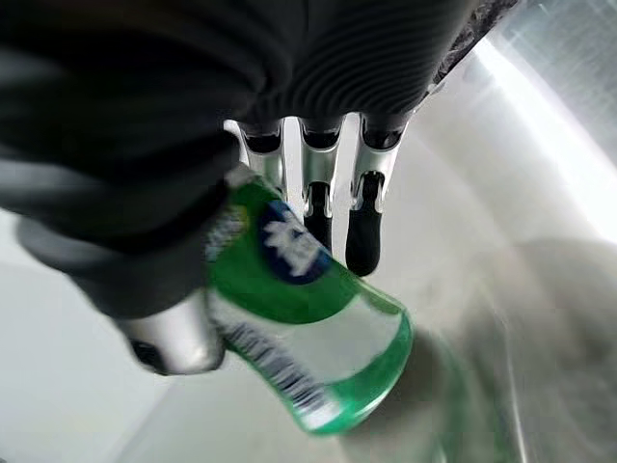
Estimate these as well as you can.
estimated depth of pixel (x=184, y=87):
46 mm
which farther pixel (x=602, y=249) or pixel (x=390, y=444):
Pixel (x=602, y=249)
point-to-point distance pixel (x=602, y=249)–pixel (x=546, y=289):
44 mm
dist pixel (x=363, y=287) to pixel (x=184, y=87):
81 mm
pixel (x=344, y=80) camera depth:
78 mm
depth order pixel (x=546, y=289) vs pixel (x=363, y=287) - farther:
Pixel (x=546, y=289)
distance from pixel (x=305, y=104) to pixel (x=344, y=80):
13 mm
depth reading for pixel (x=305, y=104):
86 mm
